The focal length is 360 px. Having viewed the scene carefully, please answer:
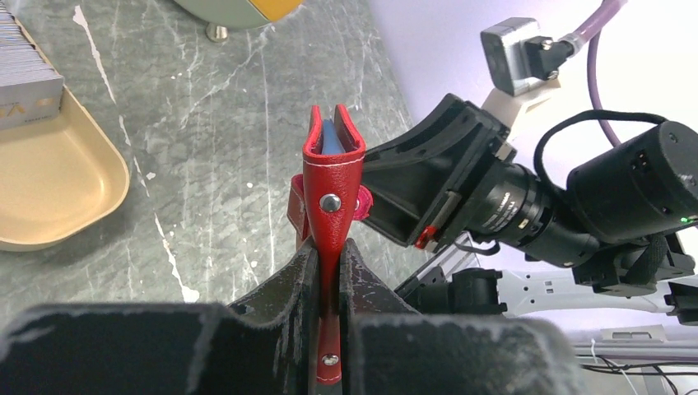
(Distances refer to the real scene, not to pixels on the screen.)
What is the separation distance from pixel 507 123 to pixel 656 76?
0.57 metres

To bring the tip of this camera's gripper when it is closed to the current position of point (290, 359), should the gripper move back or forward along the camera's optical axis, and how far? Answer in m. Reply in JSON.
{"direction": "back", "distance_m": 0.095}

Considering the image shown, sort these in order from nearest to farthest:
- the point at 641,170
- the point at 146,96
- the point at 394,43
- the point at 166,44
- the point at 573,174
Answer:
the point at 641,170, the point at 573,174, the point at 146,96, the point at 166,44, the point at 394,43

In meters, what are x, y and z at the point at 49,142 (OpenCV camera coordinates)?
(-0.246, -0.047, 0.290)

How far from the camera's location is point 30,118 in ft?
0.91

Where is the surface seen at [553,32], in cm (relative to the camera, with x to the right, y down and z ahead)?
(38.6, -31.4, 66.0)

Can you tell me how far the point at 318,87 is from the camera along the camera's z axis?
1.918 ft

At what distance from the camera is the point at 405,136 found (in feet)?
0.83

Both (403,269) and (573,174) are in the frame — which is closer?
(573,174)

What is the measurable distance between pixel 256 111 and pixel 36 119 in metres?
0.23

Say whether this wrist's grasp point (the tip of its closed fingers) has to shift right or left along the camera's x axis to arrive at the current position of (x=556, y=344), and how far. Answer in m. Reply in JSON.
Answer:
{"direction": "right", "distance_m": 0.025}

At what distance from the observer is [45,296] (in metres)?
0.27

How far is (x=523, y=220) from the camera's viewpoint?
0.24 metres

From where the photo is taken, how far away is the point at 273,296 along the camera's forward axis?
3.32 inches

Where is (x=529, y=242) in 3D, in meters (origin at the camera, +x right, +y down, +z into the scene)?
(0.129, 0.030, 0.251)

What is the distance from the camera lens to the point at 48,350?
32mm

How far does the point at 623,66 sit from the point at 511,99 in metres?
0.56

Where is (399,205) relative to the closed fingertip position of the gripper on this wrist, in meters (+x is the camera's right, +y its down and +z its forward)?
(0.041, -0.014, 0.092)

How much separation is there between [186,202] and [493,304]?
43.0 centimetres

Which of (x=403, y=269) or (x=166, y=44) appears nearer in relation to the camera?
(x=166, y=44)

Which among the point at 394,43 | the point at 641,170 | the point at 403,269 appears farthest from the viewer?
the point at 394,43

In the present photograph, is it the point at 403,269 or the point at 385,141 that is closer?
the point at 403,269

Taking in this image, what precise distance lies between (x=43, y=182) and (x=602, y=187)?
0.40 m

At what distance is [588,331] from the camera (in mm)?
742

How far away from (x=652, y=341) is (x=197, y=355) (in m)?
0.91

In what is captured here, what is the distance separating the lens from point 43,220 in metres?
0.27

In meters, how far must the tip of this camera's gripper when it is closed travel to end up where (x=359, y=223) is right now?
0.42
